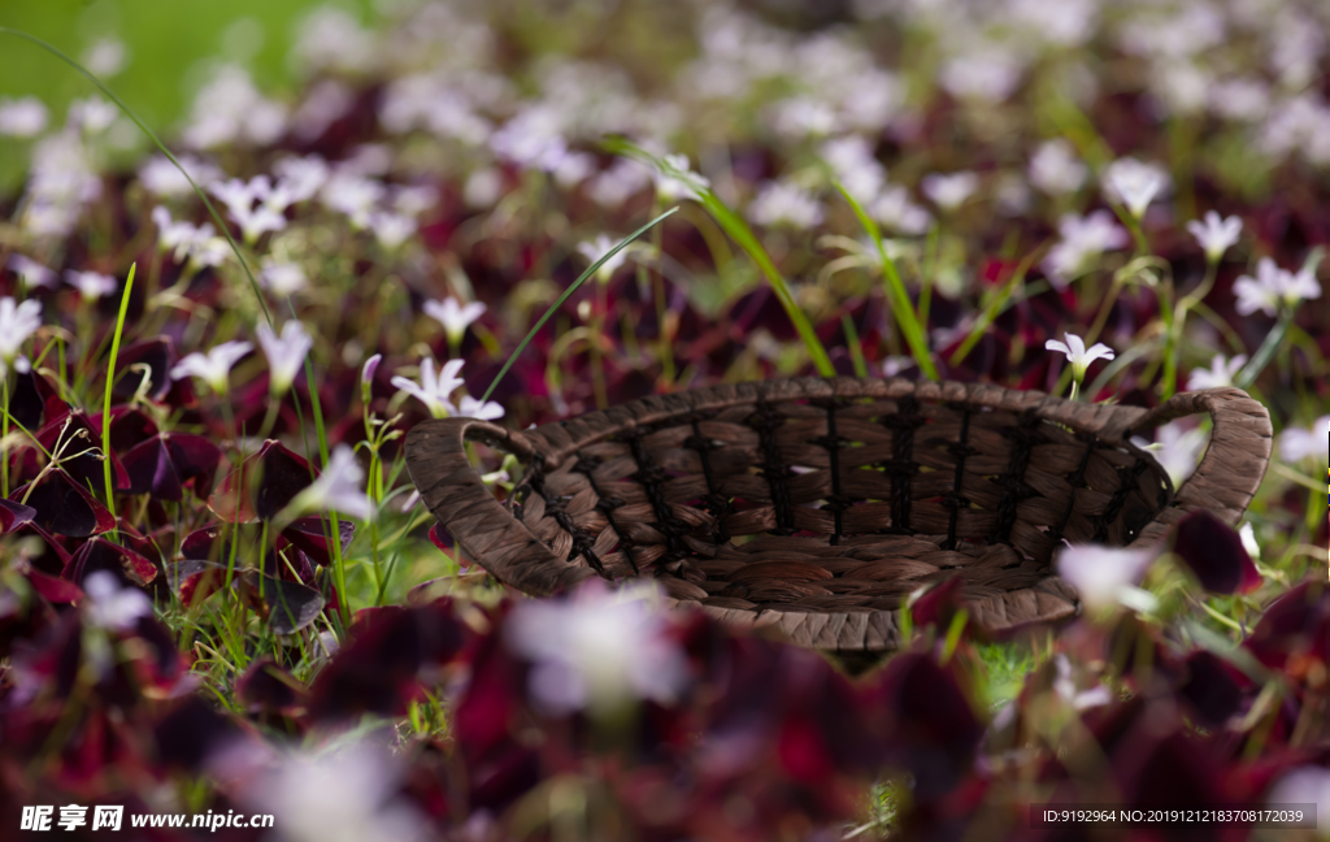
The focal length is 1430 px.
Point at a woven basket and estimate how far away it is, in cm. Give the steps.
Pixel: (831, 498)
Edge pixels: (433, 511), (1257, 485)
Apparent size = √((1257 - 433)² + (511 - 485)²) = 824 px
Physical size ≈ 28.0 cm
Depth = focal length × physical size / apparent size = 1430 × 28.0 / 824 = 48.6 cm
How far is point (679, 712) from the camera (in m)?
0.305
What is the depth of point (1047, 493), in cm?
48.1
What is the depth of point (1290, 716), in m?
0.328
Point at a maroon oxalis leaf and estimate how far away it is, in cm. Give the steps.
Pixel: (65, 507)
Edge pixels: (22, 487), (113, 528)
Apparent size = √((113 - 22)² + (528 - 487)²) = 100 px
Physical size ≈ 2.9 cm
Depth = focal length × physical size / apparent size = 1430 × 2.9 / 100 = 41.5 cm
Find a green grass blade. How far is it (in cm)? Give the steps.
Pixel: (109, 389)
Edge pixels: (112, 516), (130, 264)
Apparent size = √((130 - 112)² + (516 - 264)²) = 253 px
Physical size ≈ 7.2 cm
Depth = focal length × physical size / apparent size = 1430 × 7.2 / 253 = 40.7 cm
